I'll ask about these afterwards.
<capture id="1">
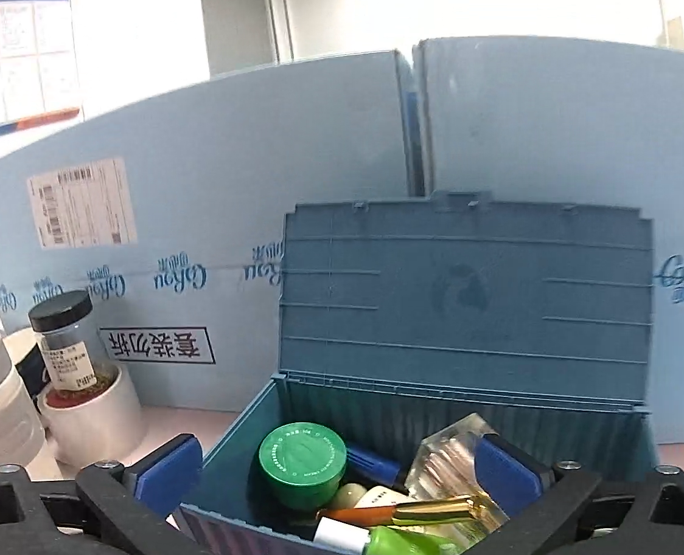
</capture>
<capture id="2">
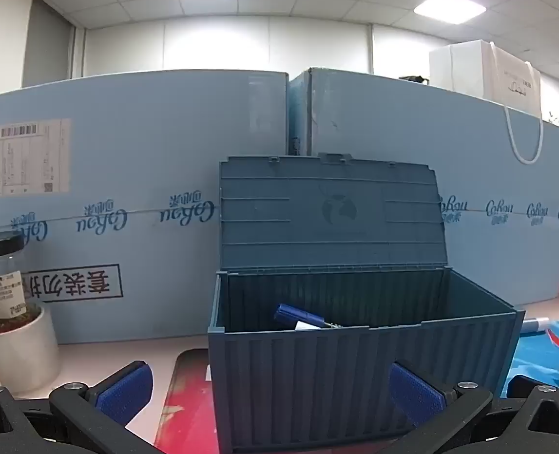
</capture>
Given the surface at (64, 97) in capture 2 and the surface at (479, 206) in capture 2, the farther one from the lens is the surface at (479, 206) in capture 2.
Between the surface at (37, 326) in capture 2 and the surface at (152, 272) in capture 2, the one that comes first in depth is the surface at (37, 326) in capture 2.
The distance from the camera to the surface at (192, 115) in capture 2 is 33 cm.
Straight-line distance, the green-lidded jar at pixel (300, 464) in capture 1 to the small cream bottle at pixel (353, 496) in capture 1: 4 cm.
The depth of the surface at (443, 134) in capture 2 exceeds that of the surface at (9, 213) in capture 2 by 7 cm.
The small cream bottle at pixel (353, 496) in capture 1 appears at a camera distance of 23 cm.
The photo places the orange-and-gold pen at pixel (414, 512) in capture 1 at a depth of 17 cm.
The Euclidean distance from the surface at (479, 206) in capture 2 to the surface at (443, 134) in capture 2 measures 10 cm.
